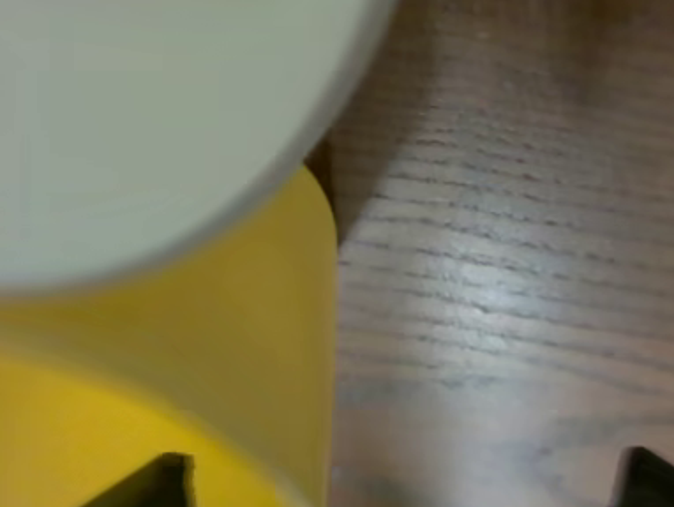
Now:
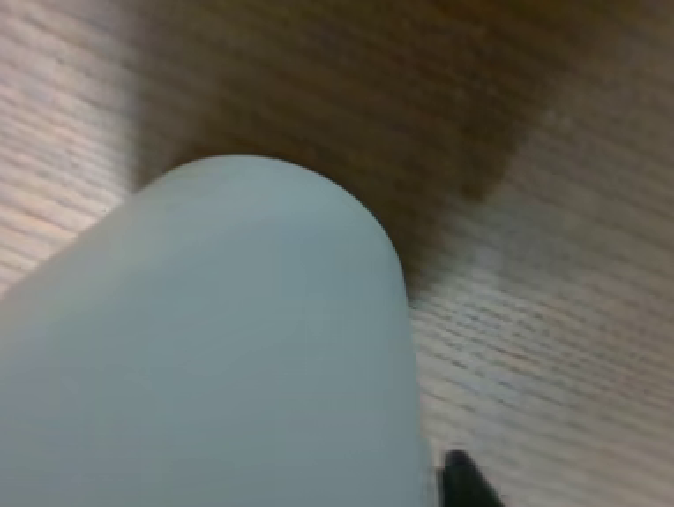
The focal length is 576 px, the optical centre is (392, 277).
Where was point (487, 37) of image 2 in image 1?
out of view
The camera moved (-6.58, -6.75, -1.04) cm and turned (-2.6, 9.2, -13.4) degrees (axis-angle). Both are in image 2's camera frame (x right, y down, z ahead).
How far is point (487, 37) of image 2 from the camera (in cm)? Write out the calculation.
In image 1: out of view, so can't triangulate
Estimated depth ≈ 9.1 cm
